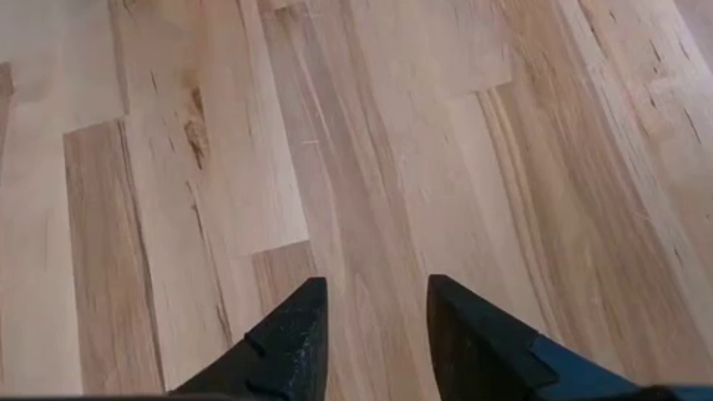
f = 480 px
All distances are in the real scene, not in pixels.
distance from the spot at pixel column 412, row 111 to the spot at pixel column 197, row 124: 4.8 inches.
the spot at pixel column 676, row 201 z-depth: 9.4 inches.
closer: the spot at pixel column 92, row 342 or the spot at pixel column 326, row 18: The spot at pixel column 92, row 342.
depth at the spot at pixel column 340, row 264: 9.6 inches.
